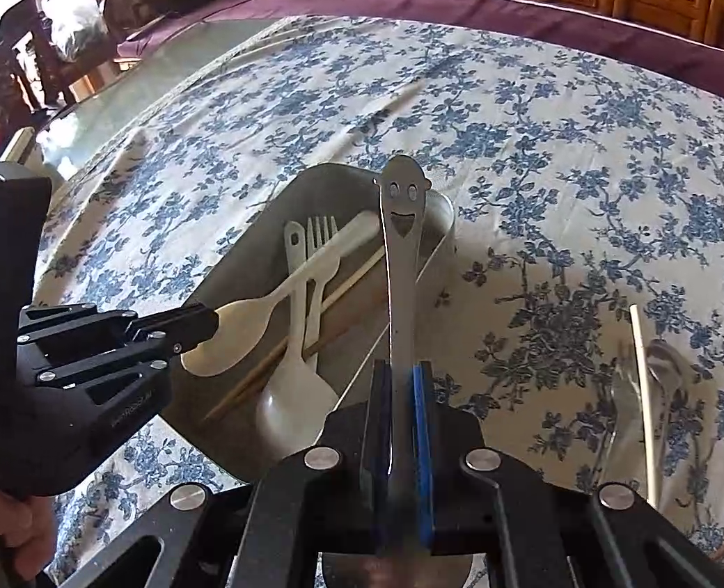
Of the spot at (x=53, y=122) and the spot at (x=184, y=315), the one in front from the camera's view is the spot at (x=184, y=315).
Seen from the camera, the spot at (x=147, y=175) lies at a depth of 44.1 centimetres.
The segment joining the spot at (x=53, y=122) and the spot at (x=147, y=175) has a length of 48.8 centimetres.
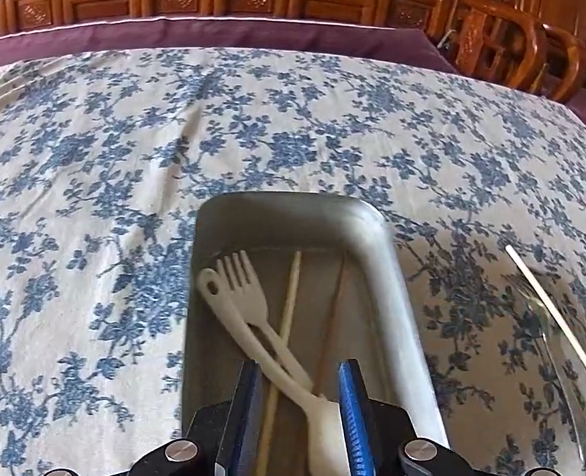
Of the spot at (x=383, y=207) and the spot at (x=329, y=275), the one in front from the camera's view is the spot at (x=329, y=275).
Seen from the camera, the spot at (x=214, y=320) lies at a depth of 25.6 centimetres.
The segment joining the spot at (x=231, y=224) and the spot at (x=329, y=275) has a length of 7.9 centimetres.
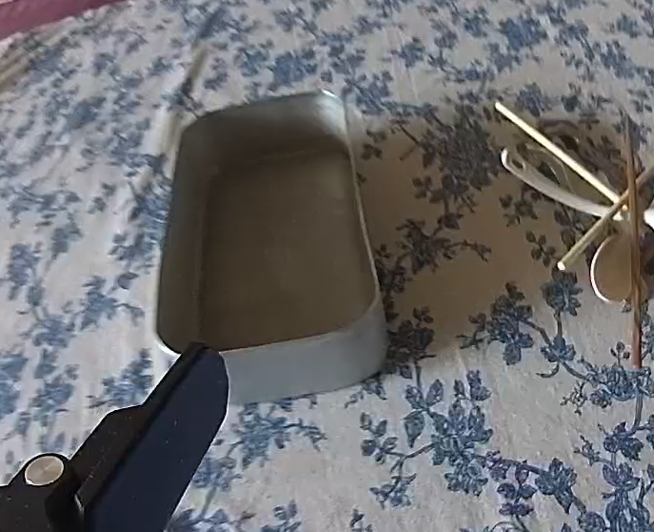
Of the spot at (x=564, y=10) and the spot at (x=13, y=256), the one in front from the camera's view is the spot at (x=13, y=256).
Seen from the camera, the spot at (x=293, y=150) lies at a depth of 44.5 centimetres.
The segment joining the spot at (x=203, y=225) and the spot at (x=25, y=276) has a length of 15.8 centimetres.
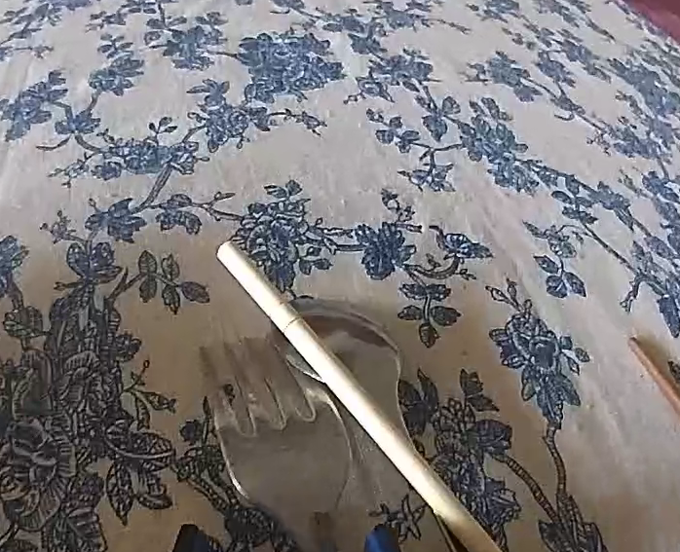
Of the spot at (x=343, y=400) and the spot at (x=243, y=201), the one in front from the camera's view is the spot at (x=343, y=400).
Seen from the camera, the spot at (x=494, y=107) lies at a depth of 26.7 centimetres.
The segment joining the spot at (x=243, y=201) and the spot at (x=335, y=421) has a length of 8.9 centimetres.
